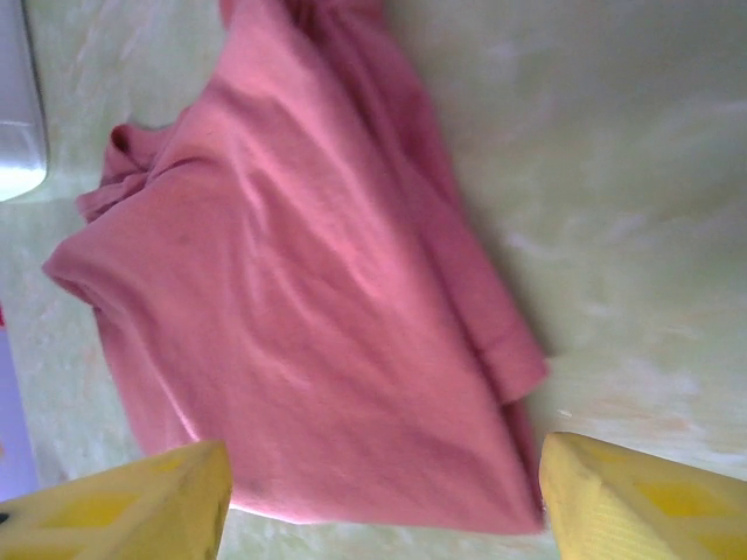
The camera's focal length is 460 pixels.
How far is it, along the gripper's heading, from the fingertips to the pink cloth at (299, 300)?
about 4.1 in

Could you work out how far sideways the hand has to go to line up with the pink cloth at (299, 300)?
1.4 in to the left

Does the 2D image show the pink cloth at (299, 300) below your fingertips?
no

